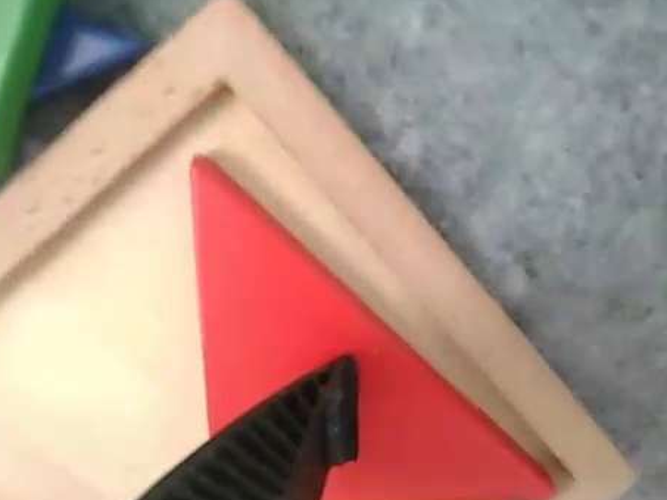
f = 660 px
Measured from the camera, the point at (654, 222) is 121 mm away.
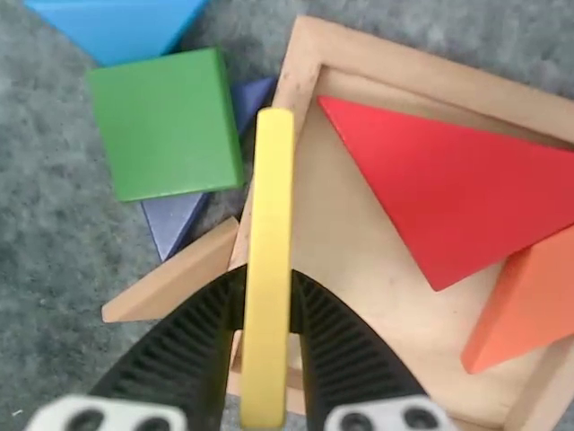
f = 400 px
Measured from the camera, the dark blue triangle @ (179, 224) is 123 mm away.
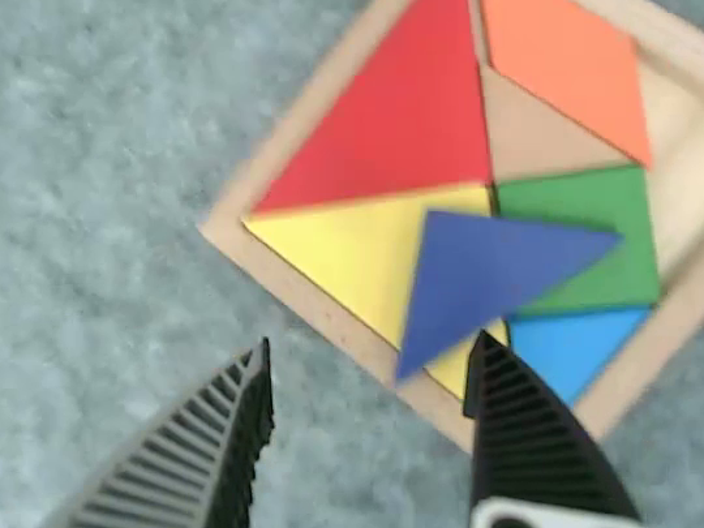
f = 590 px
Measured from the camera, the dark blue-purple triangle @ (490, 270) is 154 mm away.
